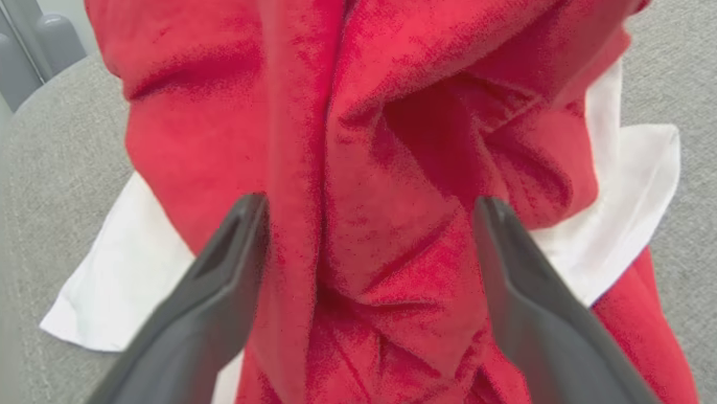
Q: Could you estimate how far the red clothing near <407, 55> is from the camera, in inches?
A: 3.2 in.
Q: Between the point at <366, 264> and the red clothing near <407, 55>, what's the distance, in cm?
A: 4.1 cm.
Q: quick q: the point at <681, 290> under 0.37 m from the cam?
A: Yes.
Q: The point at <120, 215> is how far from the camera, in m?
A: 0.191 m.
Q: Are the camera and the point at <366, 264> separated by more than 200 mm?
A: No.
